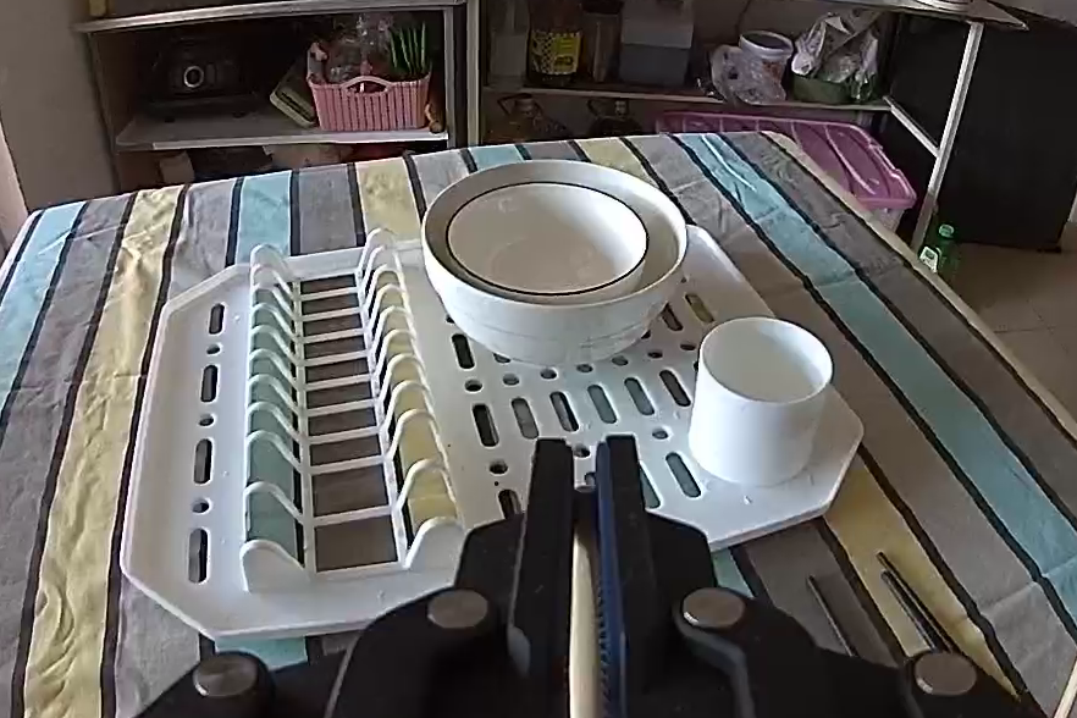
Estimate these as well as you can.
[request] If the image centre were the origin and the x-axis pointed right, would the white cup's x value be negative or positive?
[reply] Positive.
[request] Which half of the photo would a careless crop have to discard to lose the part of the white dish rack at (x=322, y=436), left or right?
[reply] Left.
